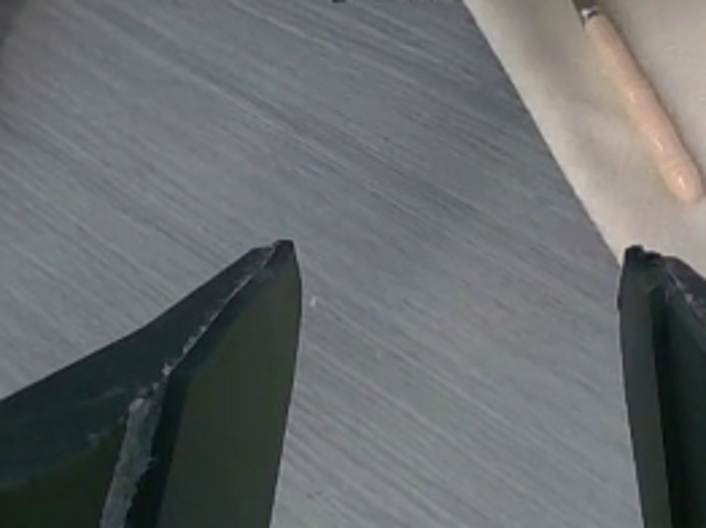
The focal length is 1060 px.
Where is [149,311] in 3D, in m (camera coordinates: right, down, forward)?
(-0.081, 0.018, 0.442)

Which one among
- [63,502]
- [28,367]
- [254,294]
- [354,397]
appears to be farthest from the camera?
[28,367]

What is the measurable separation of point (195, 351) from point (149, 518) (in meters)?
0.020

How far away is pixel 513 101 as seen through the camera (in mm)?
381

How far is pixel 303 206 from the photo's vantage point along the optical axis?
1.363 ft

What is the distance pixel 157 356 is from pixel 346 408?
29.4 cm

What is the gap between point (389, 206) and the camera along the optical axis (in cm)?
39.9

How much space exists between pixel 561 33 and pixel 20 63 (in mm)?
254

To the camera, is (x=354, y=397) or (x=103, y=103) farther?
(x=103, y=103)

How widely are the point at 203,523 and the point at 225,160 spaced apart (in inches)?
13.25

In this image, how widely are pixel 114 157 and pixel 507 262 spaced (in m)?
0.183

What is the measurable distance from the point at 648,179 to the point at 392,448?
132mm

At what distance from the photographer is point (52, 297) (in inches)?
18.29

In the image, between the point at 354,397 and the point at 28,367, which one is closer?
the point at 354,397

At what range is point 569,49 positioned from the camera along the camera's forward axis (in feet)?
1.220

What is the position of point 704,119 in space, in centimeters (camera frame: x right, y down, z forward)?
(11.9, -4.9, 34.5)

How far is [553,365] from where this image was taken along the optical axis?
1.191ft

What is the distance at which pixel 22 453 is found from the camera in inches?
3.21

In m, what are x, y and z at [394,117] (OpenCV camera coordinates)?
(0.016, -0.056, 0.402)

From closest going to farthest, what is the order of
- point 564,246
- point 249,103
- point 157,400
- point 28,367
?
point 157,400, point 564,246, point 249,103, point 28,367

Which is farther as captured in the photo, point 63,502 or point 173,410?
point 173,410

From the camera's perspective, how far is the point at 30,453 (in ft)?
0.267

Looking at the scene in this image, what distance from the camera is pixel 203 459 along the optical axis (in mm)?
106
